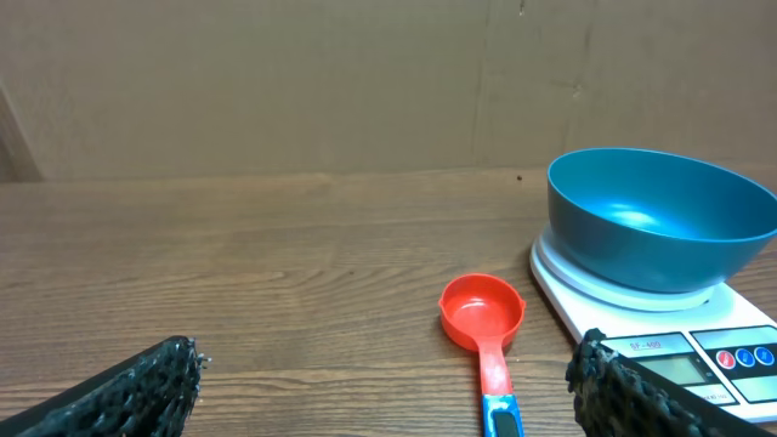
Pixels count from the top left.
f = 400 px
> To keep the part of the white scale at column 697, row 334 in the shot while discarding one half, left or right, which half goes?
left
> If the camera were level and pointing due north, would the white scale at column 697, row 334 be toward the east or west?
east
